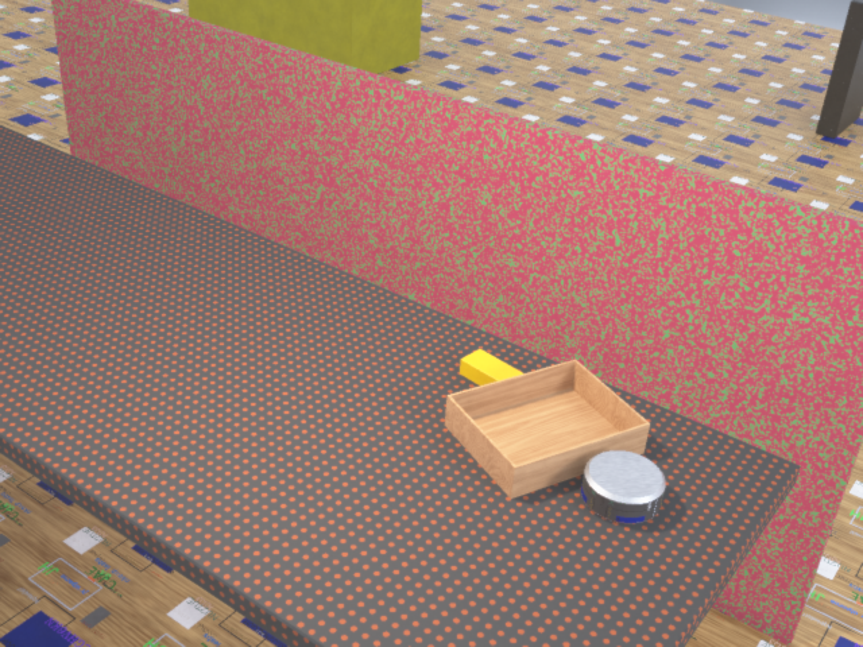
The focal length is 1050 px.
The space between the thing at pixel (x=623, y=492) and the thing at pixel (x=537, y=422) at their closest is 0.8cm.
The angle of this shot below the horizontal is 32°.
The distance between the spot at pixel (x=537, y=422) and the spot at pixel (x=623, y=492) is 17.4cm.
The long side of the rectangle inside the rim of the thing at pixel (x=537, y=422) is 17.4cm.
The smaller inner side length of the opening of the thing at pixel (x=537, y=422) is 13.5cm.
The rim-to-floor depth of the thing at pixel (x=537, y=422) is 3.9cm.
